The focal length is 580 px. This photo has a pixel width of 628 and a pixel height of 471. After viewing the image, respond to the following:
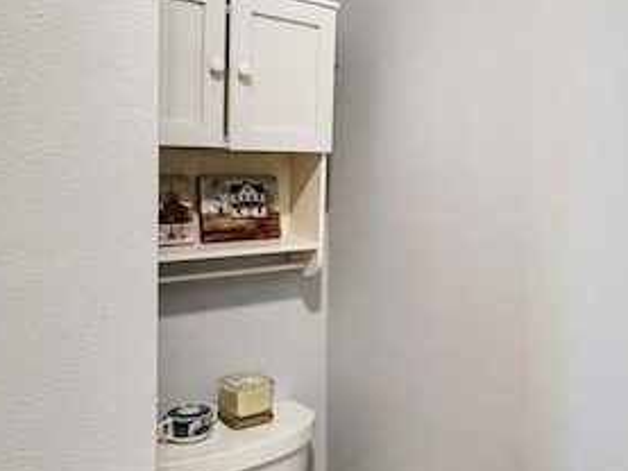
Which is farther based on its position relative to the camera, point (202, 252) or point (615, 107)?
point (202, 252)

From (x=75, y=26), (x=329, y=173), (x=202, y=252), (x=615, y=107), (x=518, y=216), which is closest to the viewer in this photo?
(x=75, y=26)

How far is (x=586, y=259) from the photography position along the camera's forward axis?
3.17 ft

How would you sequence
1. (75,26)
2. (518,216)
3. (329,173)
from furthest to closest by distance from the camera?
1. (329,173)
2. (518,216)
3. (75,26)

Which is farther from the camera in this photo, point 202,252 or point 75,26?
point 202,252

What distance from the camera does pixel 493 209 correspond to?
3.67 ft

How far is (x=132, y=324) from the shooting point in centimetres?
76

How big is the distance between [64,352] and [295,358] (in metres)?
0.89

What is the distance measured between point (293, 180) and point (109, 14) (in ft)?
2.69

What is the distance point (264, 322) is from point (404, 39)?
0.77 meters

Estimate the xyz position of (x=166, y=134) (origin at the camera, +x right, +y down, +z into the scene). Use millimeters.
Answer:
(-278, -201, 1152)

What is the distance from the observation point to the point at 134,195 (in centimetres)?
75

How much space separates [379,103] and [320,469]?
987mm

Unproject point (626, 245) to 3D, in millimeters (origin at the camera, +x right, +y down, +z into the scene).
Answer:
(514, 14, 907)

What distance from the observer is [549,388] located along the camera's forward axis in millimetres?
1038

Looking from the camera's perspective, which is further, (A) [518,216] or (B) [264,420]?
(B) [264,420]

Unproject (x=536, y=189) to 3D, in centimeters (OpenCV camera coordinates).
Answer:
(42, -9, 104)

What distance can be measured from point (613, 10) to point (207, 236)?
0.94m

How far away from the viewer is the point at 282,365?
153 centimetres

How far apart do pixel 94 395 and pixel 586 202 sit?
80 centimetres

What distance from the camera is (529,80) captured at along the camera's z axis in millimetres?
1033

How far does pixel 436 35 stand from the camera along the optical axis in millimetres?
1212

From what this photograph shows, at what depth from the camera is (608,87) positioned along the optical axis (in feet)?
2.99
